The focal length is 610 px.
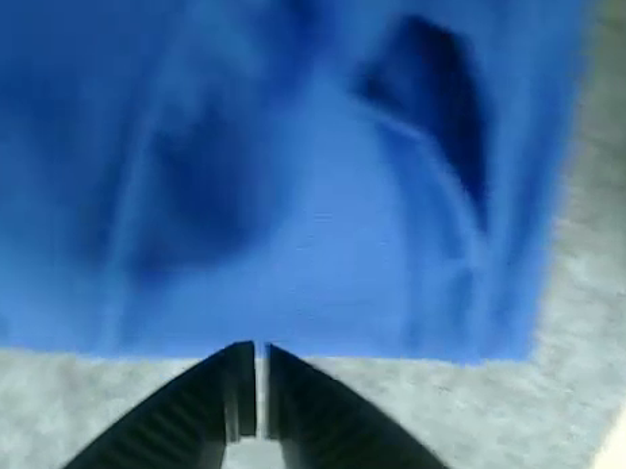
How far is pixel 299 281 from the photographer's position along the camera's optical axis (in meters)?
0.163

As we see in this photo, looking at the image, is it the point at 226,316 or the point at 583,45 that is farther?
the point at 226,316

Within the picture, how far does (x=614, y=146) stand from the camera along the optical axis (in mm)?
153

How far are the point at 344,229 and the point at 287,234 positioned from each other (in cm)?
1.5

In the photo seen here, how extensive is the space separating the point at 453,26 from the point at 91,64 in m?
0.085

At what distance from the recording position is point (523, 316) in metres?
0.167

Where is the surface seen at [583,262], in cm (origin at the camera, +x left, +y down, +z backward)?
(-7.1, 0.8, -16.3)

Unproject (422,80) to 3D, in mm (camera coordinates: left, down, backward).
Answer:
(-26, -36, -146)

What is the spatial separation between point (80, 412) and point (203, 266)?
66mm

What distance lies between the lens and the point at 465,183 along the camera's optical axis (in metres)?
0.153

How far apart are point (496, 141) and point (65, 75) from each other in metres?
0.105

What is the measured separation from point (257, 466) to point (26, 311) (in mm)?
84

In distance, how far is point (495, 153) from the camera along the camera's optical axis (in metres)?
0.151

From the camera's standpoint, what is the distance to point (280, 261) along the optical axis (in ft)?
0.526

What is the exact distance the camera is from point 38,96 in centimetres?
14.6

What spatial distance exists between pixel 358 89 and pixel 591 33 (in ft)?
0.177

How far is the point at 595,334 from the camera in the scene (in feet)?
0.557

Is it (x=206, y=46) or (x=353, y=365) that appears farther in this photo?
(x=353, y=365)

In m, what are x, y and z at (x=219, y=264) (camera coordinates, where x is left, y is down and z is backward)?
(0.025, 0.008, -0.159)

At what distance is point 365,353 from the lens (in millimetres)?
172

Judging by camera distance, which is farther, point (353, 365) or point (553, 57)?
point (353, 365)
